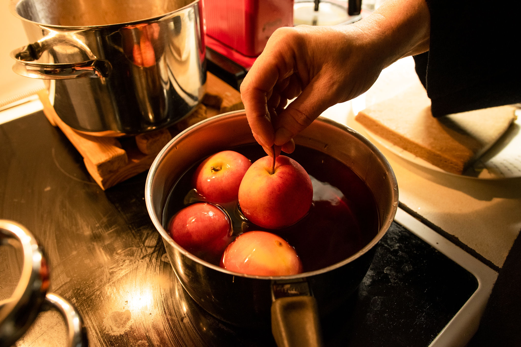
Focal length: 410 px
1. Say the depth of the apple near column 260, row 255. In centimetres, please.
The depth of the apple near column 260, row 255 is 33.2 centimetres.
